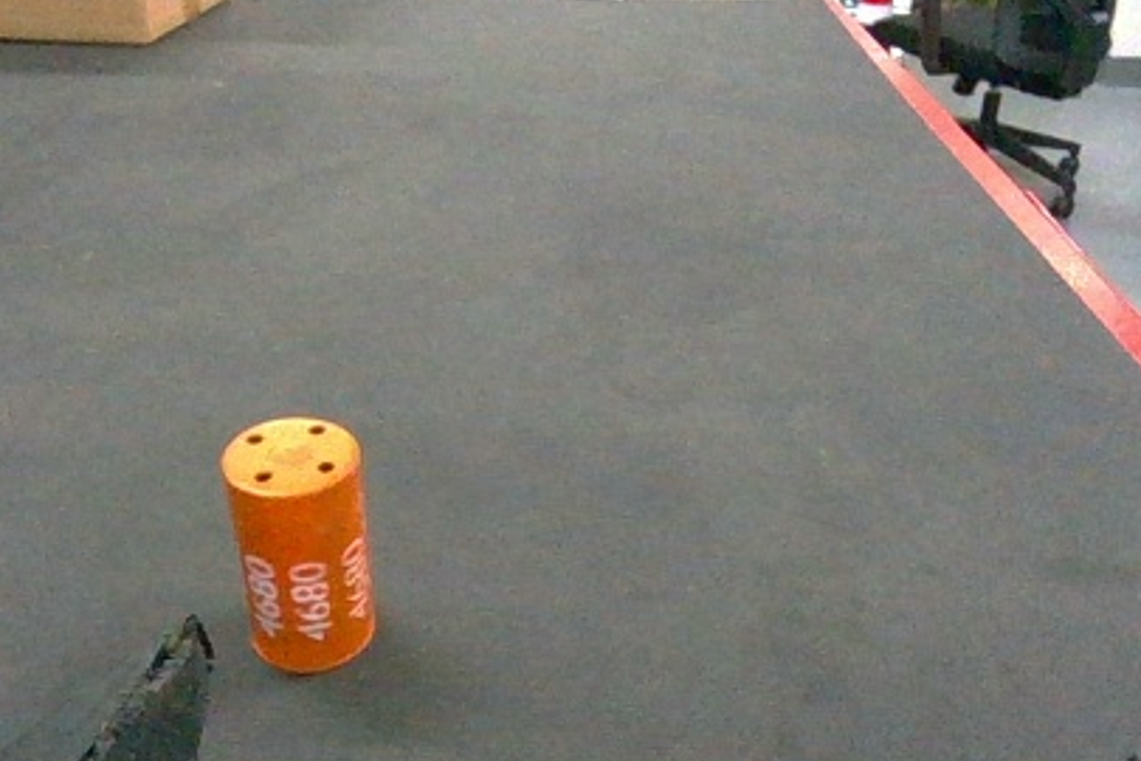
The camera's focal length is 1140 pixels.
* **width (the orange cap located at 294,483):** 4 cm
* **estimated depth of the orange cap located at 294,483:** 37 cm
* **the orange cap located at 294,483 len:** 9 cm
